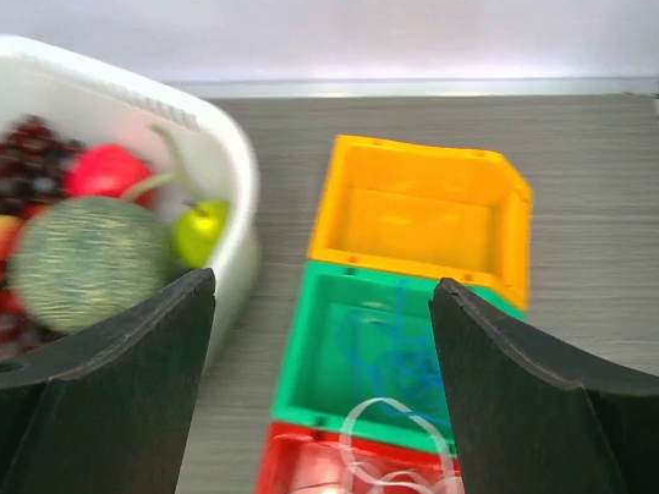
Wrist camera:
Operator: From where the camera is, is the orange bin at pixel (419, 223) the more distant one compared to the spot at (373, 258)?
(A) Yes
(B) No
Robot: A
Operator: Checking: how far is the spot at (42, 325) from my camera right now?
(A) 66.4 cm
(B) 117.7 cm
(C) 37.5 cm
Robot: C
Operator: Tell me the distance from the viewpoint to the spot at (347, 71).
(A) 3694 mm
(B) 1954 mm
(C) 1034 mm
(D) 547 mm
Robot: D
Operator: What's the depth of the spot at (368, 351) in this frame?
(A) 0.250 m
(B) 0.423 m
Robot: B
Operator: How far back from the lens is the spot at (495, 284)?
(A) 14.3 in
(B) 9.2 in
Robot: A
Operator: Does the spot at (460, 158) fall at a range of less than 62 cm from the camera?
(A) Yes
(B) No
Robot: A
